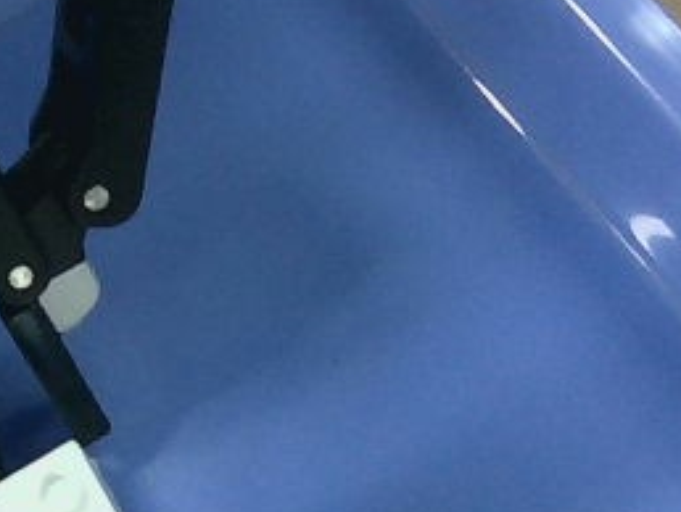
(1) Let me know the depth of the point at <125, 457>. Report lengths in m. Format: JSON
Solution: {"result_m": 0.245}
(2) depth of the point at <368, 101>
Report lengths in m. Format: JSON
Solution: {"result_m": 0.276}
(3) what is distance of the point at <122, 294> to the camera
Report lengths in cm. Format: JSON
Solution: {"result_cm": 25.9}
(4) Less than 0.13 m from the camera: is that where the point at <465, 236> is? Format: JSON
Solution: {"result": false}
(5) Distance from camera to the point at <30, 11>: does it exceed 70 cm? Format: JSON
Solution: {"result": false}
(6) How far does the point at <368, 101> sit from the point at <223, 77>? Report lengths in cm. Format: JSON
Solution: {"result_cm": 3.3}
